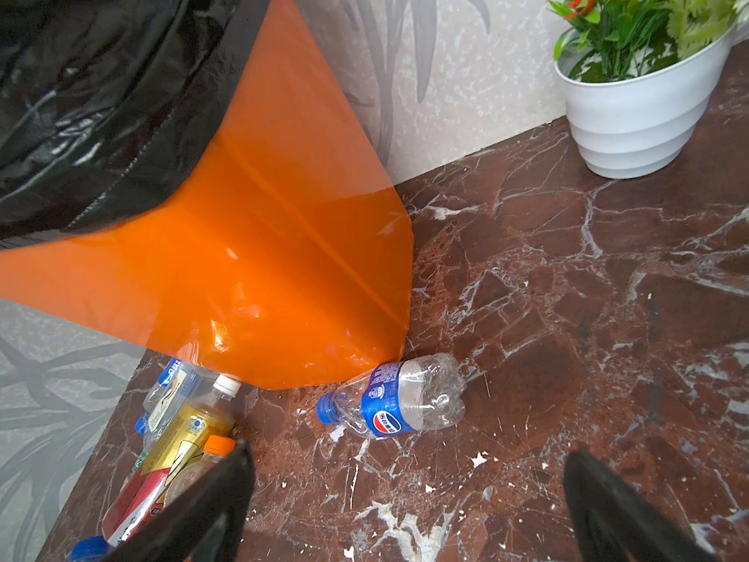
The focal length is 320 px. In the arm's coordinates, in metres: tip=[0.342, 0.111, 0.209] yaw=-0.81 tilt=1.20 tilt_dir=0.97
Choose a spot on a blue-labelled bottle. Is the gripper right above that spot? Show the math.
Blue-labelled bottle: at (393, 398)
Going straight down, the gripper lands at: (528, 517)
Error right in the picture ≈ -0.088 m
Error up in the picture ≈ 0.081 m
Picture right, in the arm's axes = (cos(yaw), sin(yaw)) = (cos(-0.81), sin(-0.81)) = (0.689, -0.724)
Picture up, in the arm's axes = (-sin(yaw), cos(yaw)) = (0.724, 0.689)
Move = error right × picture right + error up × picture up = -0.088 × (0.689, -0.724) + 0.081 × (0.724, 0.689) = (-0.002, 0.120) m
New position = tip + move = (0.342, 0.111) + (-0.002, 0.120) = (0.340, 0.231) m
Length of the move = √((-0.002)² + 0.120²) = 0.120 m
Lined up (within 0.02 m)? 0.120 ≥ 0.02, so no
